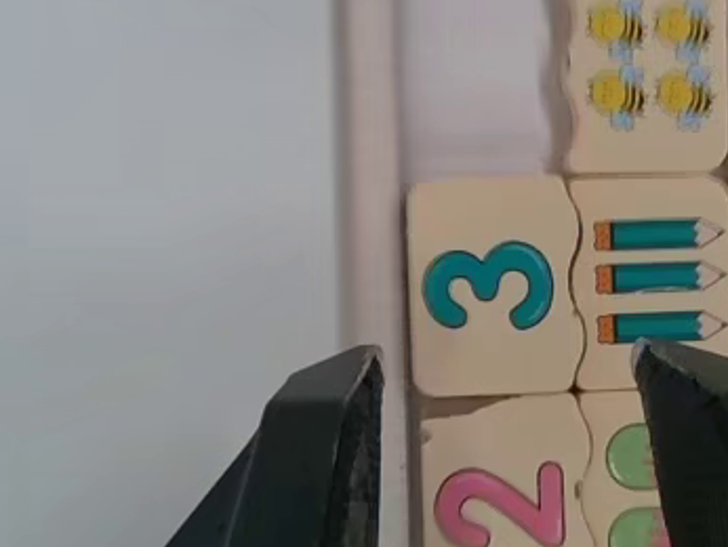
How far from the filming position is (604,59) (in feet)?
0.447

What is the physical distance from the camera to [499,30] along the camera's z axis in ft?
0.455

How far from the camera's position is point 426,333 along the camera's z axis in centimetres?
13.7

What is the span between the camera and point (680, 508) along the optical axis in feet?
0.280

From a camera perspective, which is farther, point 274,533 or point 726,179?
point 726,179

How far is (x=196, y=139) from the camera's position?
14.2cm

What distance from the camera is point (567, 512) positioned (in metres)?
0.135

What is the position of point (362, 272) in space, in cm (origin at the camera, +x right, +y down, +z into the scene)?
(0.0, 0.0, 13.9)

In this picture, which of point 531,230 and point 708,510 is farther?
point 531,230

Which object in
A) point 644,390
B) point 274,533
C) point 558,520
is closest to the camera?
point 274,533

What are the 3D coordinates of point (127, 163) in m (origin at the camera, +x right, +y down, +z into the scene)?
(-0.039, -0.018, 0.142)

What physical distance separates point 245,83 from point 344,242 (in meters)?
0.032

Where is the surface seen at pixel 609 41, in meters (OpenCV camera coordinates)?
(0.041, -0.039, 0.136)

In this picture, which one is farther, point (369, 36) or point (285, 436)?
point (369, 36)

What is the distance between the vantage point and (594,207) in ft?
0.446

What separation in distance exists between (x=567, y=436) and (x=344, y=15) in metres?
0.080

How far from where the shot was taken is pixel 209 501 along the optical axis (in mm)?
72

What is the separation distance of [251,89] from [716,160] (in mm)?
79

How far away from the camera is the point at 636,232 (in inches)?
5.33

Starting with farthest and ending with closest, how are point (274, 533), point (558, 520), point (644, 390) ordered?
point (558, 520), point (644, 390), point (274, 533)

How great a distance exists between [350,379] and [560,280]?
61 mm

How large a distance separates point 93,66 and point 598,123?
0.281 ft
